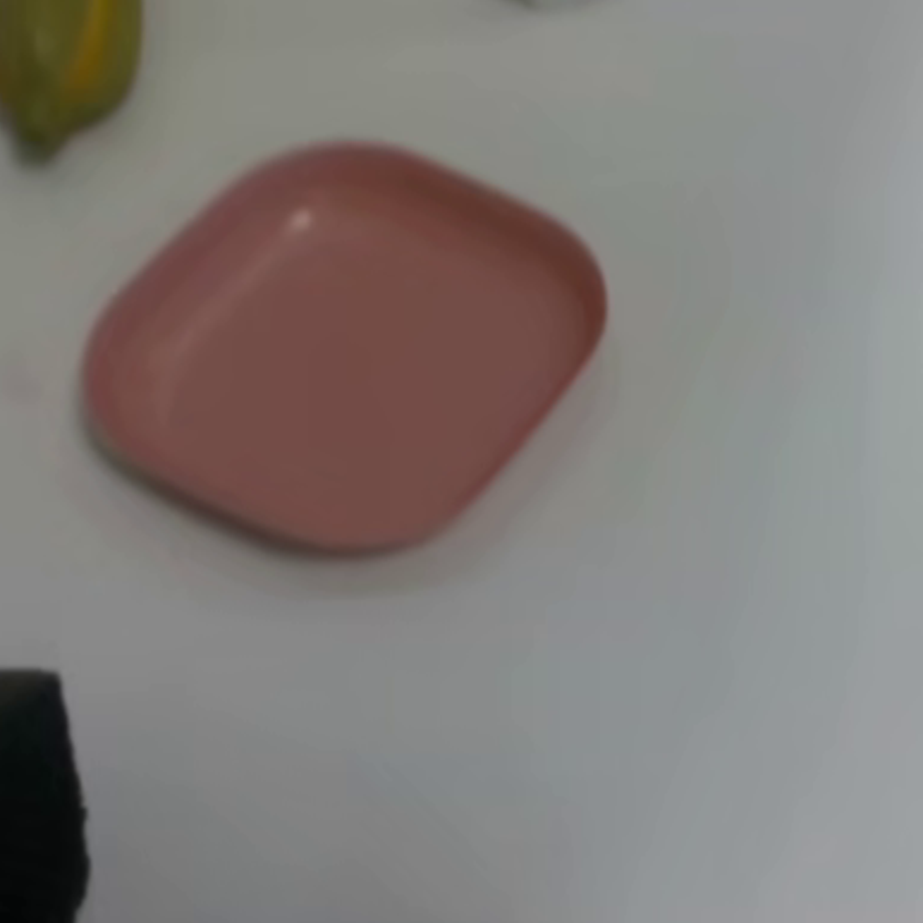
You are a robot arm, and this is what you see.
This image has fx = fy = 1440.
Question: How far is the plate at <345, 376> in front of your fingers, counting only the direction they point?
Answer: about 0.32m

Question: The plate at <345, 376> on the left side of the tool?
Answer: yep

